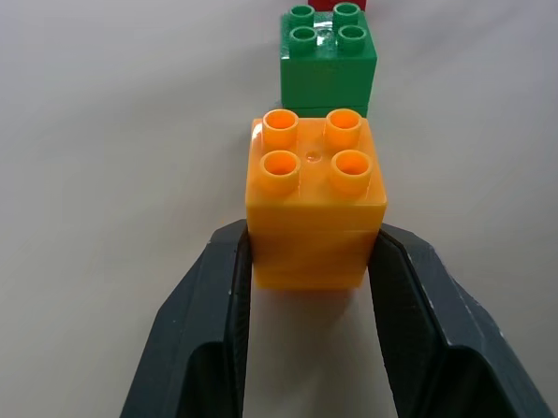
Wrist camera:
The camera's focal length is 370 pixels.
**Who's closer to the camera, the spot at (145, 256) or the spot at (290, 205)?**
spot at (290, 205)

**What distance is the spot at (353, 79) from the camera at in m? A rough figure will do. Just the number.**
0.13

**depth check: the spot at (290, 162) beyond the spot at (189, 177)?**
no

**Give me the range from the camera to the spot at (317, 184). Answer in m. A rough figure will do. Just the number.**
0.08

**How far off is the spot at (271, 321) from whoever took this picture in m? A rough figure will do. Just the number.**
0.10

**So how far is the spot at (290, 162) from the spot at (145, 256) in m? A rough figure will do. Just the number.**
0.06

